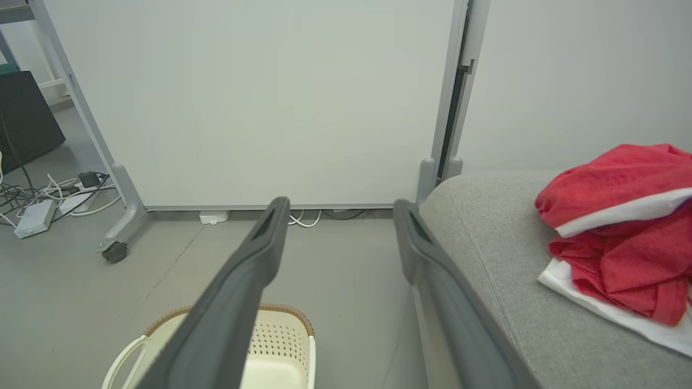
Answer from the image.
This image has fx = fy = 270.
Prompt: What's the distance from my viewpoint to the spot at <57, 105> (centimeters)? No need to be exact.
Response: The spot at <57, 105> sits about 213 centimeters away.

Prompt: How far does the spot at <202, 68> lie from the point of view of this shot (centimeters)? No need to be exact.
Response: Its depth is about 65 centimeters.

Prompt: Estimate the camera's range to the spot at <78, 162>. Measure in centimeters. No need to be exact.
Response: 142 centimeters, roughly.

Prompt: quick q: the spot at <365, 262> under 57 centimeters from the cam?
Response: No.

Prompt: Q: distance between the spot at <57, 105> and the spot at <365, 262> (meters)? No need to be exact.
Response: Somewhere around 3.03 meters.

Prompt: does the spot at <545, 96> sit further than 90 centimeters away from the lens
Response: No.

